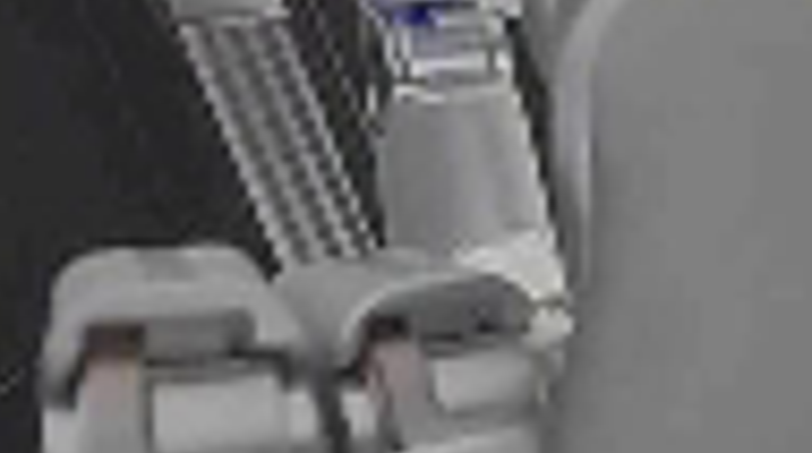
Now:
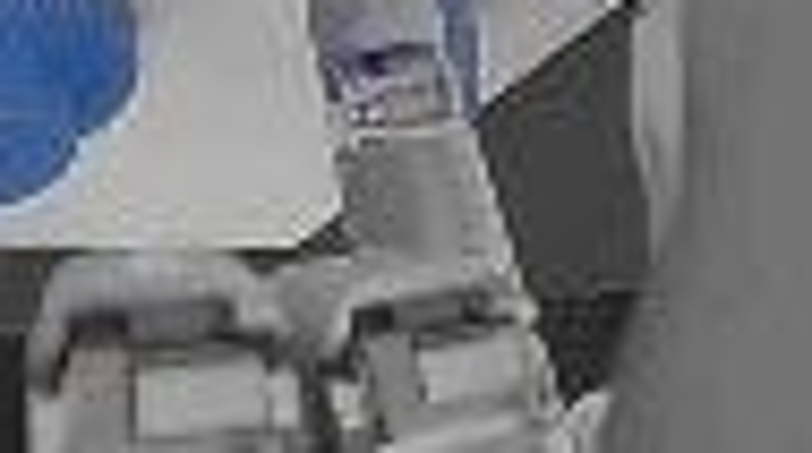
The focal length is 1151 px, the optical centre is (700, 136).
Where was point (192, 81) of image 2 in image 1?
out of view
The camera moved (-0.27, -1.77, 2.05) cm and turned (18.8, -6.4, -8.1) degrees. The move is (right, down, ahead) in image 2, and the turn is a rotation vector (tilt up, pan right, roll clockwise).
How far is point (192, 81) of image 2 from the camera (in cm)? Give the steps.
Same point in image 1: out of view, so can't triangulate
Depth ≈ 23.4 cm
